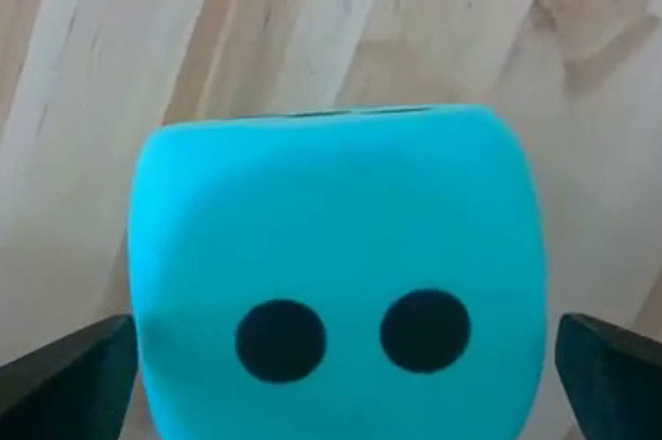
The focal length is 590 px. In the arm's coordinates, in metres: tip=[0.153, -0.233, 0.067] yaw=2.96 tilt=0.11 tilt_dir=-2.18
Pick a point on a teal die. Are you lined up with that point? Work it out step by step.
Teal die: pixel (335, 246)
Spot straight below the gripper: (352, 334)
Offset right in the image ≈ -0.003 m
Offset up in the image ≈ 0.019 m
Image right, in the arm's axes = (cos(yaw), sin(yaw)) = (cos(2.96), sin(2.96)) = (-0.984, 0.181)
Image up, in the arm's axes = (-sin(yaw), cos(yaw)) = (-0.181, -0.984)
Move = offset right * image right + offset up * image up = -0.003 * (-0.984, 0.181) + 0.019 * (-0.181, -0.984) = (0.000, -0.019) m
New position = tip + move = (0.153, -0.233) + (0.000, -0.019) = (0.153, -0.252) m
Distance to move = sqrt(0.000^2 + (-0.019)^2) = 0.019 m
Lined up (within 0.02 m)? 0.019 < 0.02, so yes
